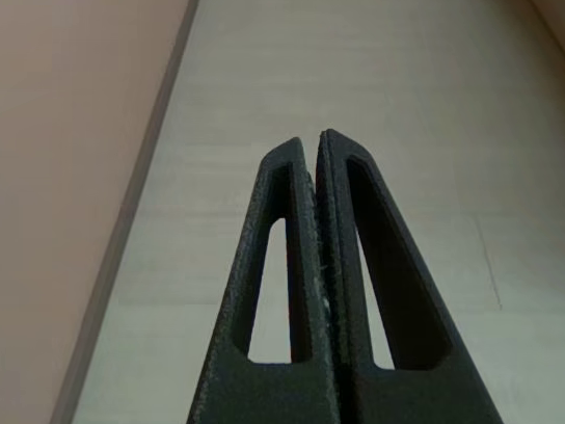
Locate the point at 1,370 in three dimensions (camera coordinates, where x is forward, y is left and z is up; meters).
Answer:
(0.641, 0.269, -0.152)

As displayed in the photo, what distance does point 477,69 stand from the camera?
147.0cm

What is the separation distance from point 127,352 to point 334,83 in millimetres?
760

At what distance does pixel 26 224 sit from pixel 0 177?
0.264 feet

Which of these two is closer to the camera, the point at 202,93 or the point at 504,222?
the point at 504,222

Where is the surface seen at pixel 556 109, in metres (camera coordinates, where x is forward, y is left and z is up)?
(1.343, -0.536, 0.201)

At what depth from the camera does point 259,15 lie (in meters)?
1.681

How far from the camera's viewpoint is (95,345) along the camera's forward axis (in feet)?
2.963

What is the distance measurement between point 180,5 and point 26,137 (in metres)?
0.915

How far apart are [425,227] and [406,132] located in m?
0.266

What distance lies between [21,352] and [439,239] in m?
0.645

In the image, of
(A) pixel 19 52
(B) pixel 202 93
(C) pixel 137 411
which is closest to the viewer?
(A) pixel 19 52

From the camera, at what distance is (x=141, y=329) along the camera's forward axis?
3.056ft

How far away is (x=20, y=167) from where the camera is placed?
676 millimetres

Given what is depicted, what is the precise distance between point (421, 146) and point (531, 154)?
193mm

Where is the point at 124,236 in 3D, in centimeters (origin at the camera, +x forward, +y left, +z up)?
(103.8, 24.5, -3.8)

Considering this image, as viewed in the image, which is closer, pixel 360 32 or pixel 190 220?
pixel 190 220

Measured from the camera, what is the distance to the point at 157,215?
1111mm

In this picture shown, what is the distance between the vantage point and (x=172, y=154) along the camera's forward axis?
123.5 cm

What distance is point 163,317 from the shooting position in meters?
0.947

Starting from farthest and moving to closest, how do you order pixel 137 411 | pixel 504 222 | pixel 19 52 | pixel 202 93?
pixel 202 93 → pixel 504 222 → pixel 137 411 → pixel 19 52

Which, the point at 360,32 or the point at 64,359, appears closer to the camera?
the point at 64,359

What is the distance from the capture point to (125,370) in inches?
34.69
